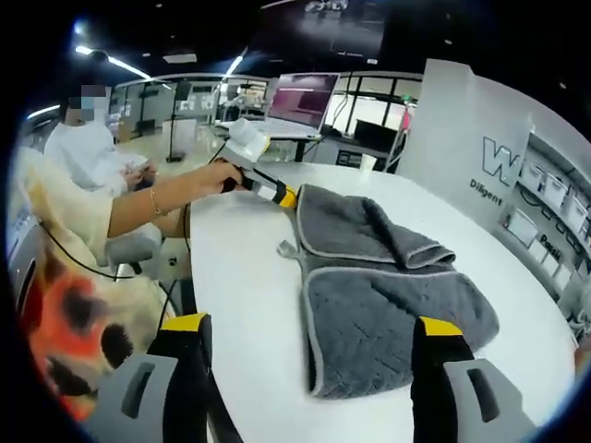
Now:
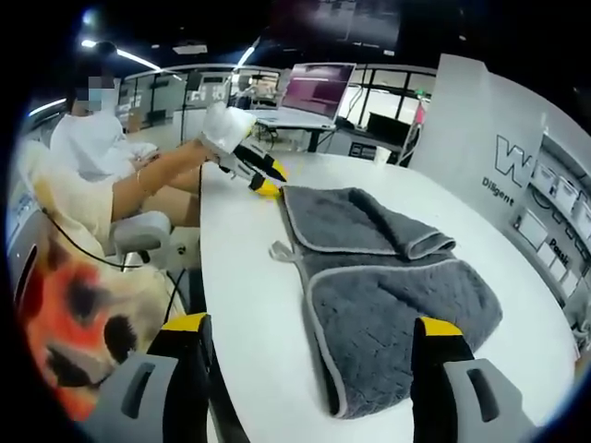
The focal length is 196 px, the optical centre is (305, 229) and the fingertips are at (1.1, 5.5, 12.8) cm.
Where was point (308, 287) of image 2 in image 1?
[306, 280]
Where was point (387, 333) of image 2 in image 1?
[373, 327]
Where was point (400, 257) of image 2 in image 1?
[397, 266]
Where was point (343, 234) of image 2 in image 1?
[345, 240]
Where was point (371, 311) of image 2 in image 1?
[361, 306]
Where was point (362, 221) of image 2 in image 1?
[365, 232]
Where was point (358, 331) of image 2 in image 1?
[346, 322]
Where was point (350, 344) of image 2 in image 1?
[336, 331]
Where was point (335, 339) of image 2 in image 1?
[323, 324]
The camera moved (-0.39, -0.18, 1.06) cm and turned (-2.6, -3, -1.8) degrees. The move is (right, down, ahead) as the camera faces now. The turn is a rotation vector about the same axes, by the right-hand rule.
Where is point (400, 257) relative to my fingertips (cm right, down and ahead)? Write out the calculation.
Same point in image 1: (397, 266)
Lens distortion: small
Corrected for the turn = (397, 266) rotated by (2.6, 3, 1.8) degrees = (408, 261)
Shift in x = 408 - 400 = 8 px, too small to triangulate
Depth: about 28.2 cm
Right of the camera: about 15.0 cm
Down from the camera: about 4.5 cm
Offset = (right, down, depth) - fingertips = (15.0, 4.5, 28.2) - (1.1, 5.5, 12.8) = (13.9, -1.0, 15.4) cm
Would the fingertips close on that exact spot? no
